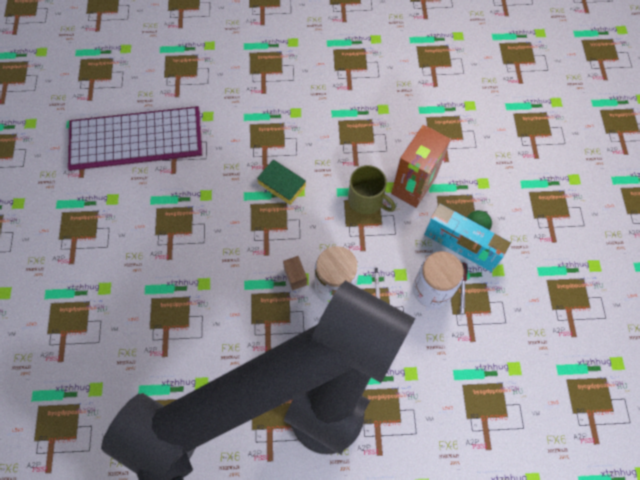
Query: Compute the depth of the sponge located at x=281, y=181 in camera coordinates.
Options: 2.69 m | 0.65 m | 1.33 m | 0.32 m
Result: 1.33 m
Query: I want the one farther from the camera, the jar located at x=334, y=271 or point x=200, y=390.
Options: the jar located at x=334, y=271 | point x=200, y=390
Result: the jar located at x=334, y=271
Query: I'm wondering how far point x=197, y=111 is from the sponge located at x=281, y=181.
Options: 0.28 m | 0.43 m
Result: 0.28 m
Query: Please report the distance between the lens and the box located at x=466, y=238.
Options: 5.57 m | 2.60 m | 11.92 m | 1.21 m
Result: 1.21 m
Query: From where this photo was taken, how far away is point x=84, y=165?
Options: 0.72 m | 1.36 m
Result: 1.36 m
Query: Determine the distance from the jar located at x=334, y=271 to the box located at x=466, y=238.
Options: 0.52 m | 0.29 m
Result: 0.29 m
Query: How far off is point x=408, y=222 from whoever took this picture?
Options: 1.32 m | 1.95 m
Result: 1.32 m
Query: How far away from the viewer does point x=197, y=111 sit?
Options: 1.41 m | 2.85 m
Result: 1.41 m
